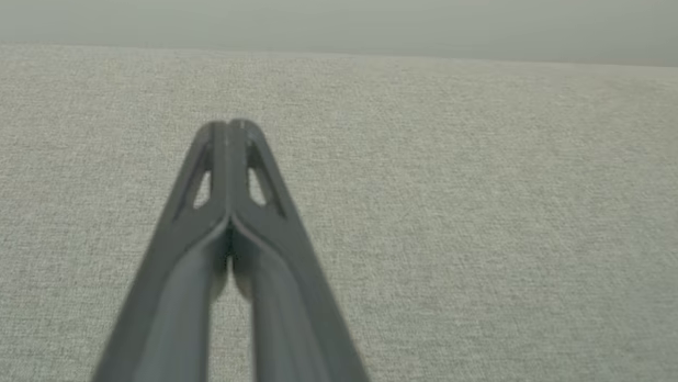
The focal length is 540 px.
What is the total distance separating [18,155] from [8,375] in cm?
14.3

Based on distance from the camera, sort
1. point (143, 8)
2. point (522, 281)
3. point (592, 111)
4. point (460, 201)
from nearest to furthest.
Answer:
1. point (522, 281)
2. point (460, 201)
3. point (592, 111)
4. point (143, 8)

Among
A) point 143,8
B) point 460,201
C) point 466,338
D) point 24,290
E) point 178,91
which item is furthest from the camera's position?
point 143,8

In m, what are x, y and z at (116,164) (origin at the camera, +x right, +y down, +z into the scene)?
(-0.131, -0.014, 0.304)

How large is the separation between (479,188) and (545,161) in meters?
0.06

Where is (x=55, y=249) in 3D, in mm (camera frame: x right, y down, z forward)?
(-141, 32, 254)

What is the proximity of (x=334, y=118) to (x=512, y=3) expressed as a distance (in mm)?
434

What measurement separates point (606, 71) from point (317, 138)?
31.2 centimetres

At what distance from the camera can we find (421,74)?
461 millimetres

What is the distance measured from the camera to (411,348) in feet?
0.85

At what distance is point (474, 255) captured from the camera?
12.01 inches

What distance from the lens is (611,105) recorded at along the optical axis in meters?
0.46

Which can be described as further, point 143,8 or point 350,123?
point 143,8

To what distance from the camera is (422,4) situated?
2.252ft

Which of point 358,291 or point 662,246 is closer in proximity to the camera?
point 358,291

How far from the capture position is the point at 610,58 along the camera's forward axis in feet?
2.58

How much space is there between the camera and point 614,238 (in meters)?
0.34

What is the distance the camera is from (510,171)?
0.36m

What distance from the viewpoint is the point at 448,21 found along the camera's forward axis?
708 mm

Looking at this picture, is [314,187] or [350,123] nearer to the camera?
[314,187]

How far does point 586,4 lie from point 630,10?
0.196ft

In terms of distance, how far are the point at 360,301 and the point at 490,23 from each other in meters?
0.55

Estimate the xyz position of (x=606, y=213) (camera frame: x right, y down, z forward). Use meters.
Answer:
(0.147, 0.010, 0.349)
